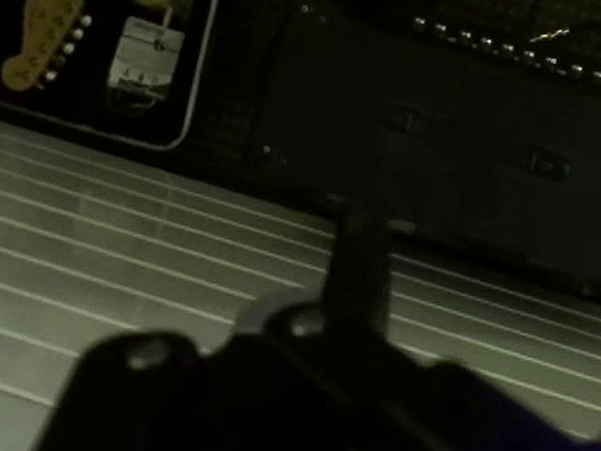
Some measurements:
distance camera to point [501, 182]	956 millimeters
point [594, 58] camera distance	1206 millimeters
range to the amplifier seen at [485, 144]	952 millimeters
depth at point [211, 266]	956 millimeters
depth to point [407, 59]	960 millimeters
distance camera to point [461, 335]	919 millimeters
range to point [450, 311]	995 millimeters
